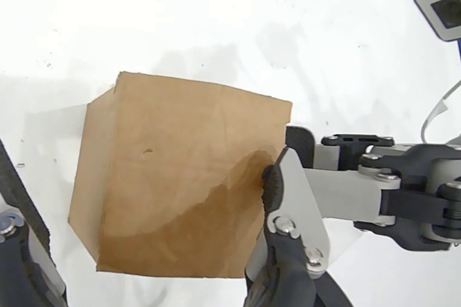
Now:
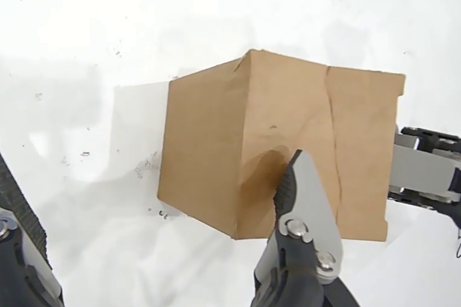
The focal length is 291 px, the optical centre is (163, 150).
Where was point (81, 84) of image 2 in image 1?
[2, 99]
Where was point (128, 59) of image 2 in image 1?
[52, 72]
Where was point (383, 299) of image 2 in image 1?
[354, 296]
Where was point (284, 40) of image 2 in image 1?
[221, 43]
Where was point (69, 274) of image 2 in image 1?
hidden
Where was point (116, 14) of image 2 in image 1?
[37, 28]
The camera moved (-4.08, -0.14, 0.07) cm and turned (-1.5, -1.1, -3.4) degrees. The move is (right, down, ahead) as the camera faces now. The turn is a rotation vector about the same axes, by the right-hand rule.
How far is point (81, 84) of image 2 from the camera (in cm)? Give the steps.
In image 1: (2, 99)
Lens distortion: small
Corrected for the turn = (2, 99) rotated by (1.5, 1.1, 3.4) degrees = (12, 82)
Disparity in x = 12 - 81 = -69 px
Pixels from centre = 12 - 163 = -151 px
Depth = (focal length * move right - pixels from centre * move ahead) / disparity = (291 * (-4.08) - (-151) * 0.07) / (-69) = (-1187.28 - (-10.57)) / (-69) = -1176.71 / (-69) = 17.1 cm
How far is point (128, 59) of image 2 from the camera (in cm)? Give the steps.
In image 1: (52, 72)
Lens distortion: small
Corrected for the turn = (52, 72) rotated by (1.5, 1.1, 3.4) degrees = (63, 58)
Disparity in x = 63 - 128 = -65 px
Pixels from centre = 63 - 163 = -100 px
Depth = (focal length * move right - pixels from centre * move ahead) / disparity = (291 * (-4.08) - (-100) * 0.07) / (-65) = (-1187.28 - (-7)) / (-65) = -1180.28 / (-65) = 18.2 cm
